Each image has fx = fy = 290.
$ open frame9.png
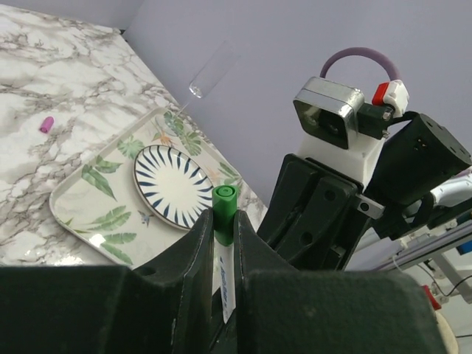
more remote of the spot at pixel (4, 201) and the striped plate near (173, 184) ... striped plate near (173, 184)
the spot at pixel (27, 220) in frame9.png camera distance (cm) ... 36.4
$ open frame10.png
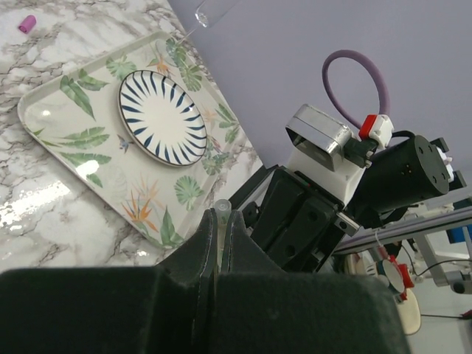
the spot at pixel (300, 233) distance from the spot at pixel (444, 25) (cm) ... 65.1
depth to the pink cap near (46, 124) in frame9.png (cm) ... 46.1
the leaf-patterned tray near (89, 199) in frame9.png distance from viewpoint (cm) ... 44.2
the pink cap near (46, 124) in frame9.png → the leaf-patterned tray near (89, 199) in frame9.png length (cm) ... 14.6
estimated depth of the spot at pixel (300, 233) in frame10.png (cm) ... 22.0
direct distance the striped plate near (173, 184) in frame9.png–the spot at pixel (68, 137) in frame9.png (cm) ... 20.5
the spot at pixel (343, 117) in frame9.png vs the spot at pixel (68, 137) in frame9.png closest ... spot at pixel (343, 117) in frame9.png
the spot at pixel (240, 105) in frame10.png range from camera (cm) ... 85.0
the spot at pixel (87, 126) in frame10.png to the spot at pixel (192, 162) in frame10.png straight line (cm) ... 19.5
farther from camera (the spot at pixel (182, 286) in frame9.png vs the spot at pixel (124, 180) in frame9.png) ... spot at pixel (124, 180) in frame9.png
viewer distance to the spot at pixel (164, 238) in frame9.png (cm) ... 50.1
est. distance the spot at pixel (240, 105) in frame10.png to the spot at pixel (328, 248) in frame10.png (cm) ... 67.2
